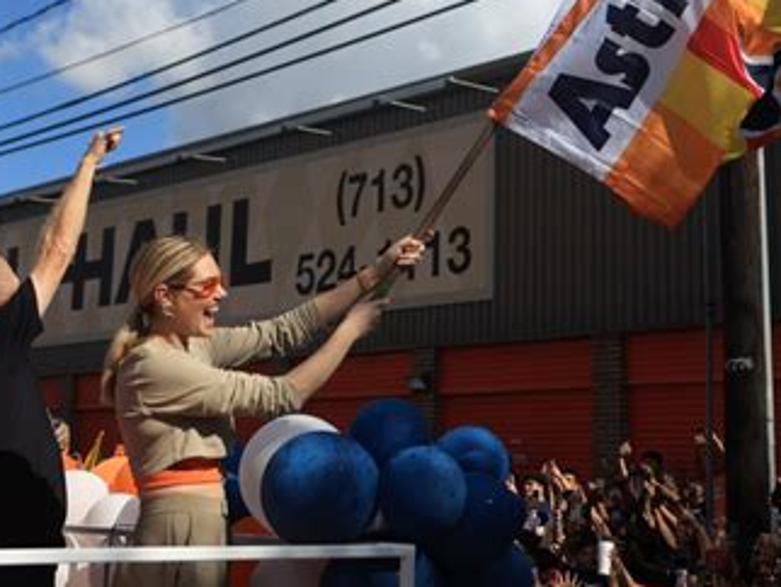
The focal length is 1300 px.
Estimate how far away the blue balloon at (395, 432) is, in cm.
488.1
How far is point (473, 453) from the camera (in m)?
5.240
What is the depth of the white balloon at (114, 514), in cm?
506.2
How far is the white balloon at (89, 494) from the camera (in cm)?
534.8
